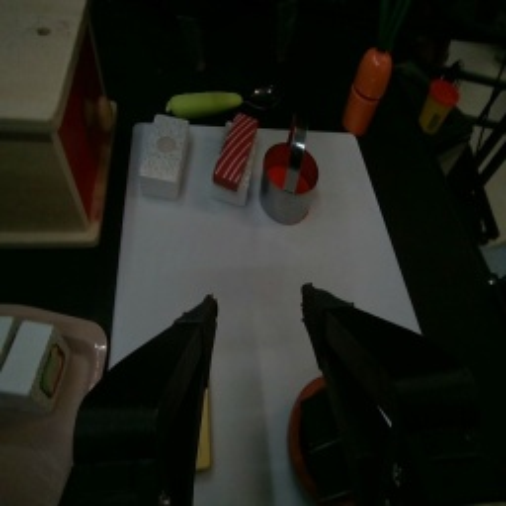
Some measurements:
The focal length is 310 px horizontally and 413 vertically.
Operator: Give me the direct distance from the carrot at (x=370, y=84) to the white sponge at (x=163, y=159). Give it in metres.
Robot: That's roughly 0.254 metres.
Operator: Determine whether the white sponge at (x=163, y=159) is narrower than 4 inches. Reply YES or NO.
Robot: YES.
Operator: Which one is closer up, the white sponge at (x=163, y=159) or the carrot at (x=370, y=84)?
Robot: The nearer one is the white sponge.
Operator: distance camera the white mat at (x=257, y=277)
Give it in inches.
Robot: Close to 11.7 inches.
